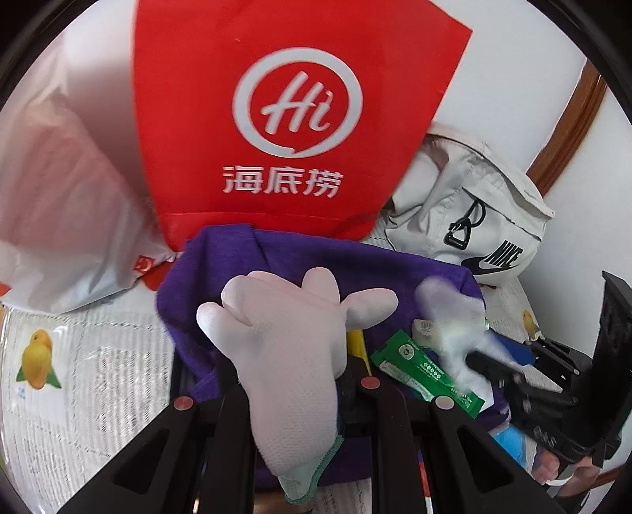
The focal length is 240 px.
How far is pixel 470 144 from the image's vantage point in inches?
6.92

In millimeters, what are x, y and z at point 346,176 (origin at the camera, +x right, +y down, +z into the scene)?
(29, -83, 192)

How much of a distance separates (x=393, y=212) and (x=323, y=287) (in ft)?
0.662

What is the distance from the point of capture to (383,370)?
203 millimetres

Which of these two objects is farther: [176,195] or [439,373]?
[439,373]

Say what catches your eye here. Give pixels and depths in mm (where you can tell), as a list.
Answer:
- fruit-print table cover (98,367)
- white glove (288,348): 82 mm

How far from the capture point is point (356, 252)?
24.4 centimetres

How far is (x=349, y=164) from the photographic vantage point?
18.2 centimetres

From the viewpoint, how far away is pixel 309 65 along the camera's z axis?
0.106 metres

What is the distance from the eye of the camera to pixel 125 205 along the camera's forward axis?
15.8cm

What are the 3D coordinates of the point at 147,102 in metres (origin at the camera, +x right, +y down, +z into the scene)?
(-0.105, -0.110, 0.098)

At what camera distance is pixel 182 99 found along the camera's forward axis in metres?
0.106

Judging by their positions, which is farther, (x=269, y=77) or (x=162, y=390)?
(x=162, y=390)

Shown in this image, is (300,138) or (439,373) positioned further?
(439,373)

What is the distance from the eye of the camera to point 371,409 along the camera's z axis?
73 mm

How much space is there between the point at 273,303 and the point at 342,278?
0.165 metres

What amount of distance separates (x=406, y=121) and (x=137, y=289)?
0.280 meters

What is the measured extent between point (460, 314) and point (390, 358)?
0.079 meters
